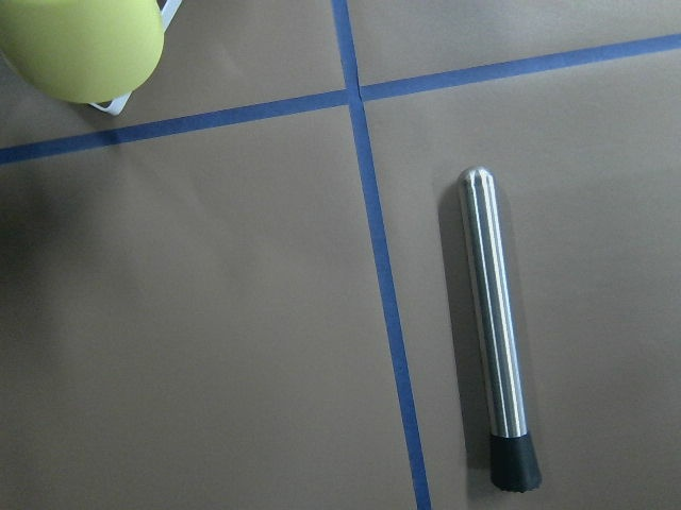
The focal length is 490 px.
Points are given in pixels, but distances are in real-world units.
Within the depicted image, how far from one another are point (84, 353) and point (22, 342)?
40mm

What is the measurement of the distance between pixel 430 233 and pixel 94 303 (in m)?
0.225

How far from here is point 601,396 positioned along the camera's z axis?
33.7 centimetres

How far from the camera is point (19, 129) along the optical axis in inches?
12.38

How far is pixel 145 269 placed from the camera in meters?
0.322

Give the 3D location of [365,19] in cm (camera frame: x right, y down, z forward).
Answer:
(1.6, -15.3, 31.7)

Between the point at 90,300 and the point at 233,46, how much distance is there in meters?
0.188

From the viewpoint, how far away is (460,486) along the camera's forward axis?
0.337 metres

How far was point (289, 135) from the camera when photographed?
0.320 meters

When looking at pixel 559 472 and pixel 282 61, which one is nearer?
pixel 282 61

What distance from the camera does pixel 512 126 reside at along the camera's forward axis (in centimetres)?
32.4

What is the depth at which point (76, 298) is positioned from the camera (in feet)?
1.056

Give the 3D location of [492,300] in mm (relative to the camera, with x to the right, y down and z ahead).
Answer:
(96, 27, 315)

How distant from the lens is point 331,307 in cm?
32.8

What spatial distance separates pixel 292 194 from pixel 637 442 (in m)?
0.291
